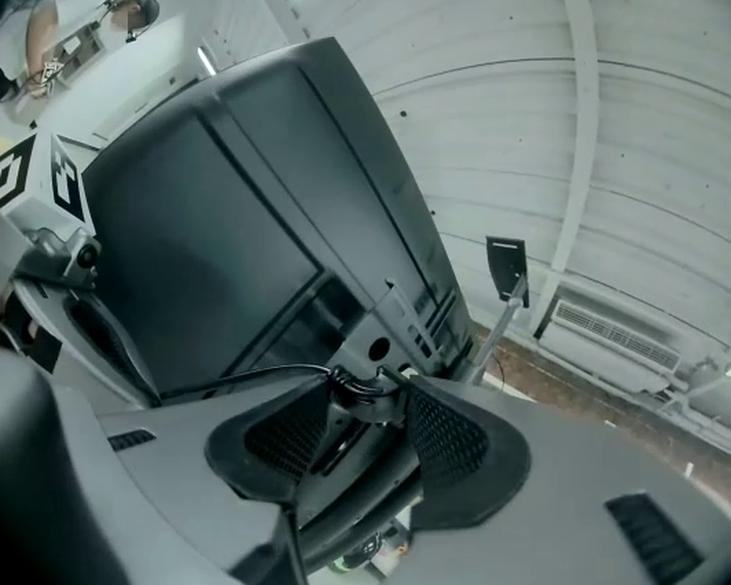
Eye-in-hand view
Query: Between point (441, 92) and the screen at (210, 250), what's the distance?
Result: Around 64.6 inches.
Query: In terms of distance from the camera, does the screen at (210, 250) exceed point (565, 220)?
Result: No.
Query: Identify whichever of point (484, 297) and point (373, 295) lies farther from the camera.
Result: Point (484, 297).
